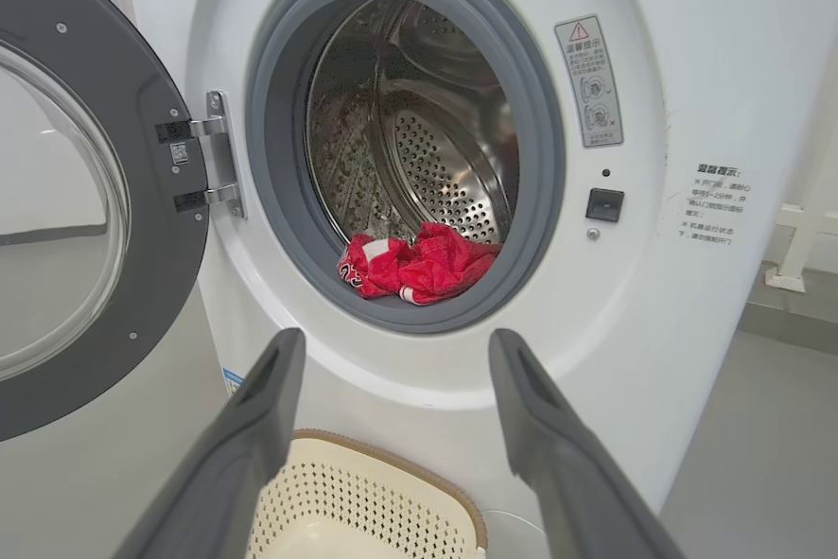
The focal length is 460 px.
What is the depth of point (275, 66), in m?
0.44
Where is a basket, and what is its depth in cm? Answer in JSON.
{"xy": [368, 538], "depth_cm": 60.2}
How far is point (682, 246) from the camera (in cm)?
29.0
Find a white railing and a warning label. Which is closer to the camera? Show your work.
White railing: at (805, 217), depth ≈ 96.2 cm
Warning label: at (583, 43), depth ≈ 29.0 cm
Comparison: 29.0 < 96.2
Closer: warning label
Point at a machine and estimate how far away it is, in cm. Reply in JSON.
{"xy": [540, 89], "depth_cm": 31.5}
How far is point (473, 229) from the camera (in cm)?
79.2
